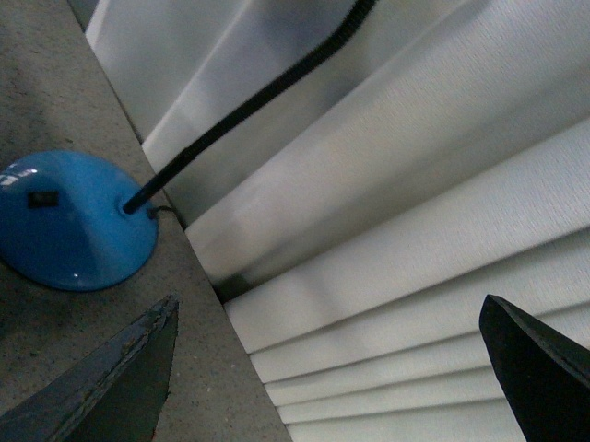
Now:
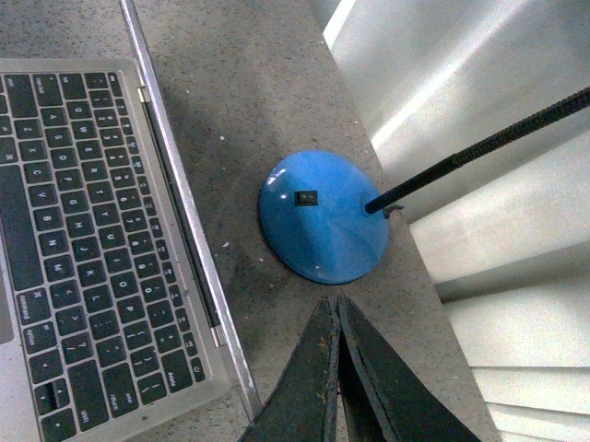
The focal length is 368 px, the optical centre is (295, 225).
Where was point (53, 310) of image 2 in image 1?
out of view
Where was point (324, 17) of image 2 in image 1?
[86, 15]
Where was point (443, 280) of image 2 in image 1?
[221, 276]
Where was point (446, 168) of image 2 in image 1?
[180, 161]
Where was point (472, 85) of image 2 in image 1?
[213, 89]
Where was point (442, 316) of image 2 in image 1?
[218, 309]
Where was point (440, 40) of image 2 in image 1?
[200, 52]
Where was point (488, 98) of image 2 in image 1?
[228, 101]
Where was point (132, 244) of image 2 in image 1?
out of view
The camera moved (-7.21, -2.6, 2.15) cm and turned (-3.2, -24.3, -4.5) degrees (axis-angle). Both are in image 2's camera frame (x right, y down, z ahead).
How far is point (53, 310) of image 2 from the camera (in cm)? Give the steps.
Same point in image 1: out of view, so can't triangulate
Depth by eye ≈ 24.5 cm
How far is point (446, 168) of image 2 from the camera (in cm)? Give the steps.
Same point in image 1: (180, 161)
Lens distortion: small
With the camera's turn undone = (180, 161) rotated by (3.2, 24.3, 4.5) degrees = (345, 139)
Disparity in x = 345 − 446 = -101 px
Pixels from centre = 345 − 295 = 50 px
Depth = (focal length × move right − pixels from centre × move ahead) ÷ disparity = (368 × (-7.21) − 50 × 2.15) ÷ (-101) = (-2653.28 − 107.5) ÷ (-101) = -2760.78 ÷ (-101) = 27.3 cm
